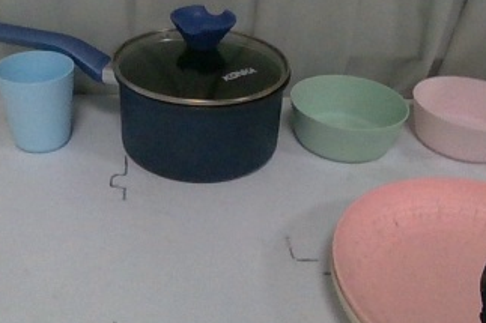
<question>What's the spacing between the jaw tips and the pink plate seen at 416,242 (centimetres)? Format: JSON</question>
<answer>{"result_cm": 43.2}</answer>
